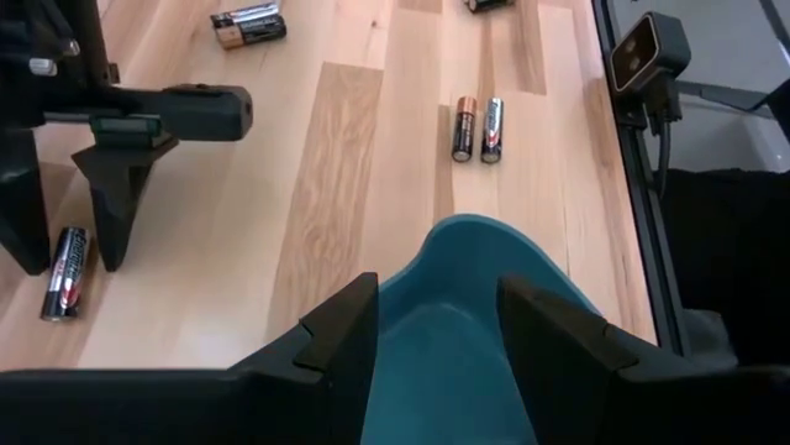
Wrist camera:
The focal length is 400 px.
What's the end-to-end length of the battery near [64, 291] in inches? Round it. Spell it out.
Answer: two inches
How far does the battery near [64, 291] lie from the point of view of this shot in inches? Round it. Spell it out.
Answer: eight inches
